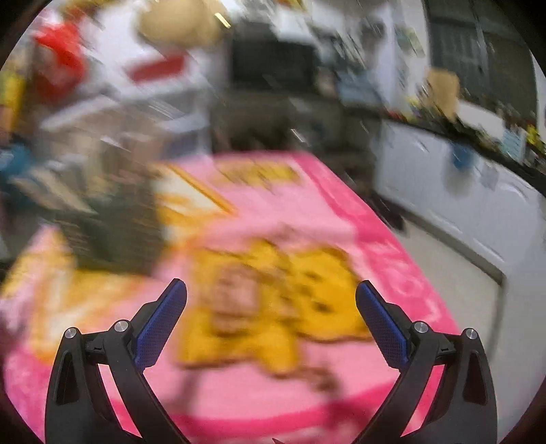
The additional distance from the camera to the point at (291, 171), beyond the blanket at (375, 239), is 251 millimetres.
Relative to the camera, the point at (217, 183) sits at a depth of 474 millimetres.
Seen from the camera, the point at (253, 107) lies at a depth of 1117 millimetres.
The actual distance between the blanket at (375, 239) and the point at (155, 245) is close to 303 millimetres.
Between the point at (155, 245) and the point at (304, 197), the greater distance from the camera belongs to the point at (304, 197).
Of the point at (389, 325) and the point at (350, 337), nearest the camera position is the point at (389, 325).
